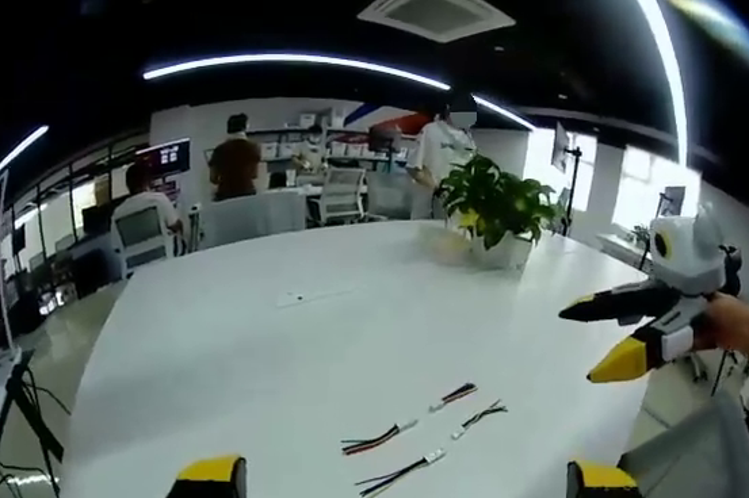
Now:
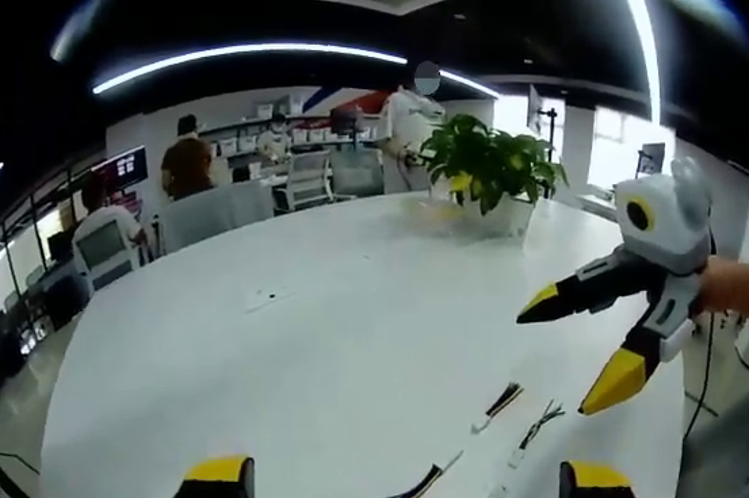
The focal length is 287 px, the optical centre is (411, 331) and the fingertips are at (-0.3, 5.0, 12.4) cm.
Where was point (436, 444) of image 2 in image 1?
[399, 409]
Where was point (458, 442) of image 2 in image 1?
[416, 413]
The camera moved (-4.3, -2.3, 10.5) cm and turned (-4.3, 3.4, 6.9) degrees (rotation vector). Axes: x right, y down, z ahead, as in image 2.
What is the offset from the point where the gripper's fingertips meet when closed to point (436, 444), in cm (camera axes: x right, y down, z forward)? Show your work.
Same point in image 1: (399, 409)
Lens distortion: too large to triangulate
Depth ≈ 23.1 cm
Right of the camera ≈ 2.2 cm
Down from the camera ≈ 9.6 cm
From the fingertips = (right, down, depth) - fingertips = (2.2, 9.6, 23.1) - (-0.3, 5.0, 12.4) = (2.5, 4.6, 10.7) cm
Between the fingers? no
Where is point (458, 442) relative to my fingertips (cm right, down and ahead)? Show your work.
Same point in image 1: (416, 413)
Lens distortion: too large to triangulate
Depth ≈ 23.3 cm
Right of the camera ≈ 4.1 cm
Down from the camera ≈ 9.5 cm
From the fingertips = (right, down, depth) - fingertips = (4.1, 9.5, 23.3) - (-0.3, 5.0, 12.4) = (4.4, 4.5, 10.9) cm
Between the fingers? no
